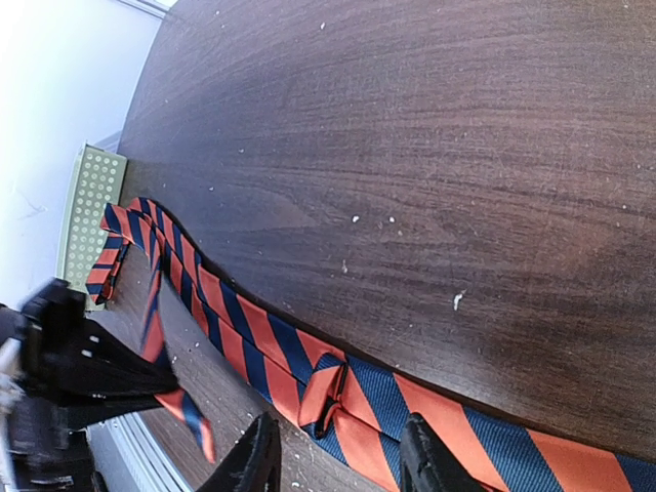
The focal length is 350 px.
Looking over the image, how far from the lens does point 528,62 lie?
0.12 metres

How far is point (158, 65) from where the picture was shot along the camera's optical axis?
0.51 meters

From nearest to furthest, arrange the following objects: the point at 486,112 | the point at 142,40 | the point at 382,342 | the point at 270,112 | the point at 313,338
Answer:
the point at 486,112, the point at 382,342, the point at 313,338, the point at 270,112, the point at 142,40

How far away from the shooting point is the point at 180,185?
1.074 ft

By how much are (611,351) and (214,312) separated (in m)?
0.24

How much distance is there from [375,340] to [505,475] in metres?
0.08

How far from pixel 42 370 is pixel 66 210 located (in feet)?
2.01

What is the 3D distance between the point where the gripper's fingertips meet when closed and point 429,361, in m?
0.06

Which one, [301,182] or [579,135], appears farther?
[301,182]

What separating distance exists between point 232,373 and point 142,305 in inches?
8.15

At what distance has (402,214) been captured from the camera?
15.7 centimetres

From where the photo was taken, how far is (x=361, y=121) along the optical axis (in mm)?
181

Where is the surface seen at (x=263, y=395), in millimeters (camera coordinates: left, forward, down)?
(42, 195, 92)

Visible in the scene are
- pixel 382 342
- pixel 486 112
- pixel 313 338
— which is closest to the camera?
pixel 486 112

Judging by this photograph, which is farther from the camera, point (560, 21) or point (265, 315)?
point (265, 315)

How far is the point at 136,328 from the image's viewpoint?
0.38 meters

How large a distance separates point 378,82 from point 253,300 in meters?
0.15

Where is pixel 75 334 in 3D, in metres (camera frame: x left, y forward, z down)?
(0.162, 0.172, 0.057)

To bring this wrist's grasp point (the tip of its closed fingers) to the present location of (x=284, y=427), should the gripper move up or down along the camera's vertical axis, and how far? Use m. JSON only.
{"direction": "down", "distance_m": 0.056}

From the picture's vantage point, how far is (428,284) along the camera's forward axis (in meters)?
0.14

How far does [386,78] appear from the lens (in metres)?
0.17

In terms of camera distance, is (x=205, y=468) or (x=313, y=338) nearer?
(x=313, y=338)

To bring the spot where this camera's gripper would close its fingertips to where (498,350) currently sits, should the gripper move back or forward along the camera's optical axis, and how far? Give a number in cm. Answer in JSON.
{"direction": "forward", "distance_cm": 2.7}

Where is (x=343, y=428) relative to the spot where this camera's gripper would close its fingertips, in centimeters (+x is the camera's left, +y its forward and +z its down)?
(-0.4, 6.1, 3.6)

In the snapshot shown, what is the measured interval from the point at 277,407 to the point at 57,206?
2.288 ft

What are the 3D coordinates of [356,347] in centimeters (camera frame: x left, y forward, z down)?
(-1.1, 16.3, 5.0)

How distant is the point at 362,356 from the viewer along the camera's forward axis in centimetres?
16.1
